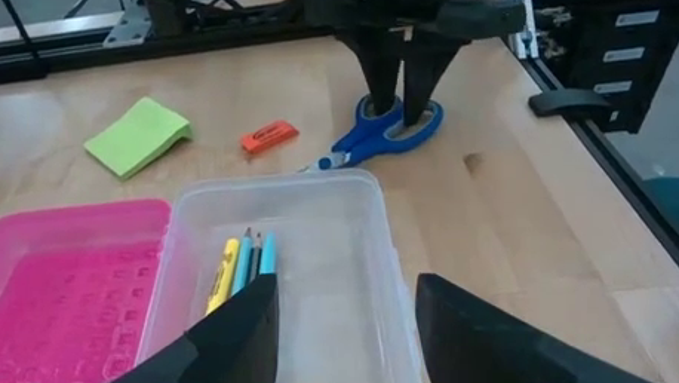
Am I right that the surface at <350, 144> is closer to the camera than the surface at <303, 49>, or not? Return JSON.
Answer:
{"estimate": true}
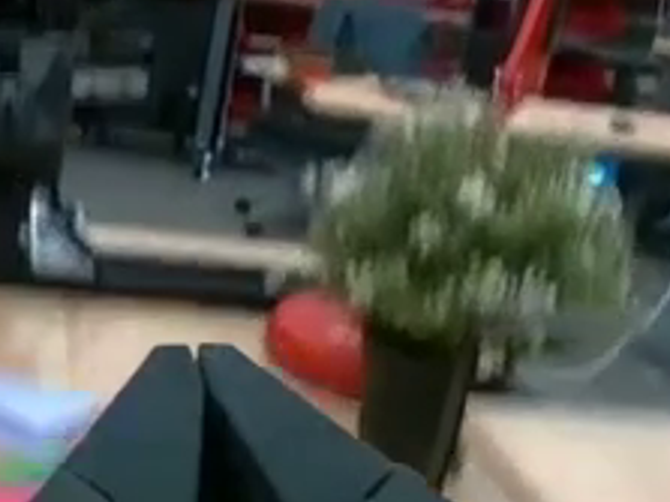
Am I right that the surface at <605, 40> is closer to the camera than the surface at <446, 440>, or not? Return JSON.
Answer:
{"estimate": false}
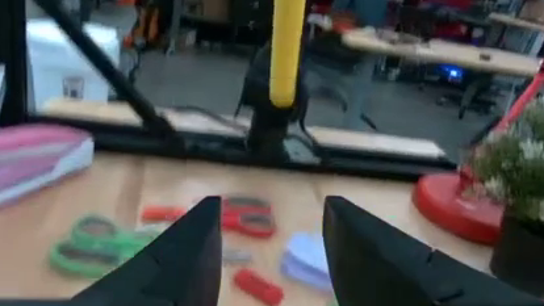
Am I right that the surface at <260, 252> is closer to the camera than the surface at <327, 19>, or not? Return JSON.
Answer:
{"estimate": true}
